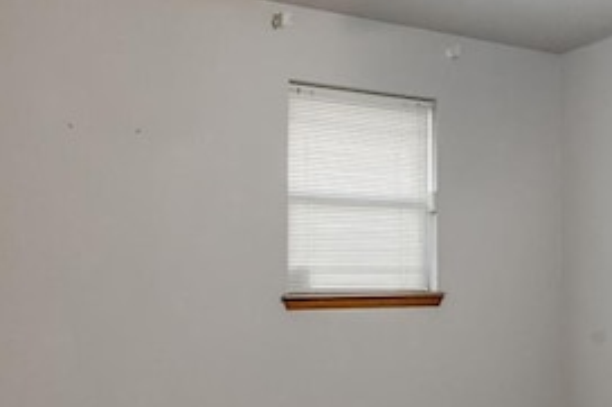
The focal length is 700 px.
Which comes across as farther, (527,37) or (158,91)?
(527,37)

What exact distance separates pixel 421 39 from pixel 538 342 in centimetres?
186

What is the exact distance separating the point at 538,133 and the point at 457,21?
902 millimetres

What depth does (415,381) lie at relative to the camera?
11.8ft

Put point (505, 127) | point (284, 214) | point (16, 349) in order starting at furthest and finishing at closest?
point (505, 127), point (284, 214), point (16, 349)

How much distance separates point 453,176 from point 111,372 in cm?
205

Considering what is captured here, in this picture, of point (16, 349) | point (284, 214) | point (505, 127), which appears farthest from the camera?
point (505, 127)

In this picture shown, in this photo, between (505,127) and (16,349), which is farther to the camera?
(505,127)

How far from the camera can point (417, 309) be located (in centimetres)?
365

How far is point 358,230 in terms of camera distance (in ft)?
11.9

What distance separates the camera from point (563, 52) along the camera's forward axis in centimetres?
413

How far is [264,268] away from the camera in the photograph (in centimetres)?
331

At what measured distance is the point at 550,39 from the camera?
3900 millimetres

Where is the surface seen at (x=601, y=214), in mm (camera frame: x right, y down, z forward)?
(1666, 68, 3809)

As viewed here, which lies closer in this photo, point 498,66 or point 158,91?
point 158,91

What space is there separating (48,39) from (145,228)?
0.87 m

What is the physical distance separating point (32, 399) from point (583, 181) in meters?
3.08

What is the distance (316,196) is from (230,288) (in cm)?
65

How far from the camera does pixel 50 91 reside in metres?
3.01

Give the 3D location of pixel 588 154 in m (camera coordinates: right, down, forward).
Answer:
(1.63, -0.28, 3.93)

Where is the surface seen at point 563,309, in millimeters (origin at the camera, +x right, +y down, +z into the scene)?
(1545, 636, 4021)

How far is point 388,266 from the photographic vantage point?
367 cm

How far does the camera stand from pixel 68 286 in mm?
2965
